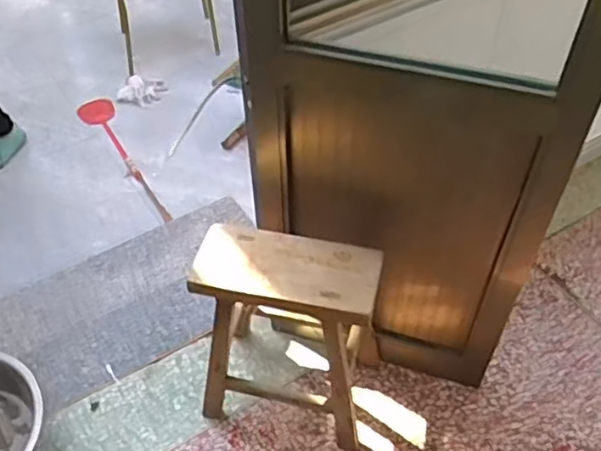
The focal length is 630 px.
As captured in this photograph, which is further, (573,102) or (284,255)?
(284,255)

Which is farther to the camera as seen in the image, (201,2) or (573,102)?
(201,2)

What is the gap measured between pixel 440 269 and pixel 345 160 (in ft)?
1.157

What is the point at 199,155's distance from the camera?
2.356 metres

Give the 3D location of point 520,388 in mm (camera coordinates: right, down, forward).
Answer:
(538, 400, 1495)

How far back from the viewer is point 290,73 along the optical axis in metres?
1.090

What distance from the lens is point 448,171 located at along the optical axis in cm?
117.9

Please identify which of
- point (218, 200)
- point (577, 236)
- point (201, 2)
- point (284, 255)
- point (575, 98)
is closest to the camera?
point (575, 98)

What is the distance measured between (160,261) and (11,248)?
1.744ft

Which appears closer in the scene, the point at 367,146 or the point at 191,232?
the point at 367,146

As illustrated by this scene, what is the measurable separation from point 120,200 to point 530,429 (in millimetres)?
1489

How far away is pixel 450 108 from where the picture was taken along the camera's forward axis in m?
1.061

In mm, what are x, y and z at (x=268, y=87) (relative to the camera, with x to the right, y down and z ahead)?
(-54, -224, 1113)

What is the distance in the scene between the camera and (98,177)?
2.281m

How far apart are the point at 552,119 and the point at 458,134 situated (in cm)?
16.0

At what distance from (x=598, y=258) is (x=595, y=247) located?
39mm

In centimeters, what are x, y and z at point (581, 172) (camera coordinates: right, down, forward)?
(86.4, -15.0, 200.6)

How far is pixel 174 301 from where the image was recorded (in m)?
1.686

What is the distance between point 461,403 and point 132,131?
1.640 metres

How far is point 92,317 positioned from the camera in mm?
1765

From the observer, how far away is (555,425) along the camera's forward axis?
1430 millimetres

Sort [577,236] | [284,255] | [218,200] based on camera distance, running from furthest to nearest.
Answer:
[218,200]
[577,236]
[284,255]

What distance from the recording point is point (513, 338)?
5.312ft
